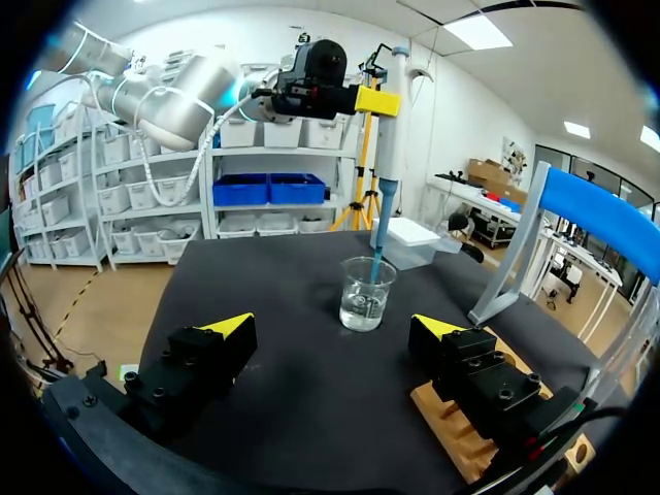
[request] Which sits further from the lens, pixel (x=419, y=392) or pixel (x=192, y=286)?
[reply] Pixel (x=192, y=286).
[request] How much distance separates the camera from pixel (x=261, y=64)? A rough figure will do.
[reply] Roughly 1.09 metres from the viewpoint.
[request] Which is further into the scene, pixel (x=315, y=169) or pixel (x=167, y=348)?
[reply] The more distant is pixel (x=315, y=169).
[request] Say which is nearer to the lens: pixel (x=373, y=352) or pixel (x=324, y=204).
[reply] The closer one is pixel (x=373, y=352).
